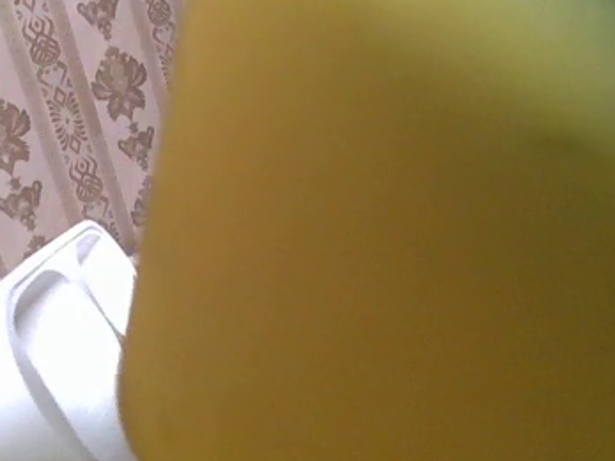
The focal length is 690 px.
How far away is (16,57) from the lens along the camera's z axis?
57.1 cm

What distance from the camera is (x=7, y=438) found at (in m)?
0.063

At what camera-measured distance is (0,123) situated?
567 millimetres

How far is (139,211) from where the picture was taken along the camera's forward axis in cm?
70.4

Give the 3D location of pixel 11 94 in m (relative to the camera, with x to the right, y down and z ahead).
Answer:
(-0.257, -0.118, 0.572)

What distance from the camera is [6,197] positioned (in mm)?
580

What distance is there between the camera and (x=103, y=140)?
655 millimetres

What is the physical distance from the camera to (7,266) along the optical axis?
590 mm

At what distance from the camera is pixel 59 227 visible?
628 millimetres
